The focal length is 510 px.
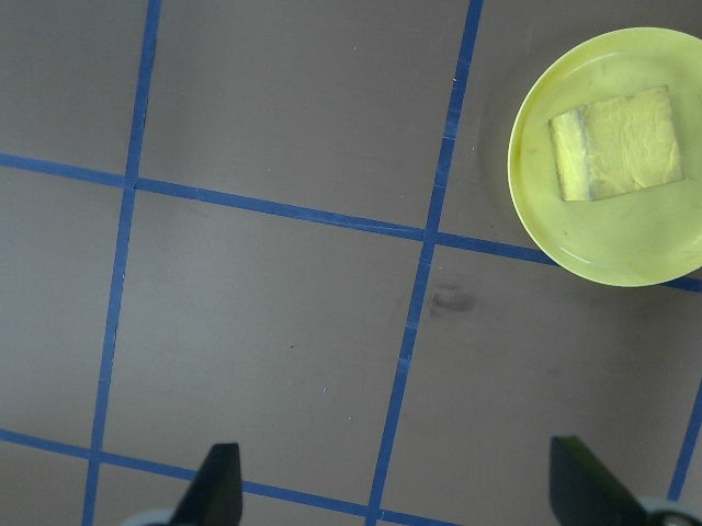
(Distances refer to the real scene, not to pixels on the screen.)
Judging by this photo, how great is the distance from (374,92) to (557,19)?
0.472 ft

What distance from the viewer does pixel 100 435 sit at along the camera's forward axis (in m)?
0.43

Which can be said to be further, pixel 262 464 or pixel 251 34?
pixel 262 464

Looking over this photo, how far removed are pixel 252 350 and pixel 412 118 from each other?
0.22m

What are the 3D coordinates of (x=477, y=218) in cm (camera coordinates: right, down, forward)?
(9.5, -3.4, 39.3)

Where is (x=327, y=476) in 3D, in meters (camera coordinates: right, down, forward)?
(-0.023, 0.180, 0.427)

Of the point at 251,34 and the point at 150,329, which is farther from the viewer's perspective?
the point at 150,329

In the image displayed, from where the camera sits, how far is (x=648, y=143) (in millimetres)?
321

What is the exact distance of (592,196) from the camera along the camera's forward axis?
32.8 cm

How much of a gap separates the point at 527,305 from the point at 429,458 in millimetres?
150

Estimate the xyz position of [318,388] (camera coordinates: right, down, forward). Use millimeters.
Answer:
(-30, 104, 417)

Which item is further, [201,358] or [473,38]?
[201,358]

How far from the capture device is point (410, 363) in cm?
41.0

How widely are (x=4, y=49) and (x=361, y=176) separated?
29.9 cm

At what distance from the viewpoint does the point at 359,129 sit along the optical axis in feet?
1.28

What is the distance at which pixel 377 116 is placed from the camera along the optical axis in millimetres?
388

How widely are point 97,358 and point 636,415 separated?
445mm

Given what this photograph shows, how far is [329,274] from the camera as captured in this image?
40.5 centimetres

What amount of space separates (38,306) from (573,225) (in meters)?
0.44

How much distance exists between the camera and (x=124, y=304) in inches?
16.44

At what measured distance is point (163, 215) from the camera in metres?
0.41
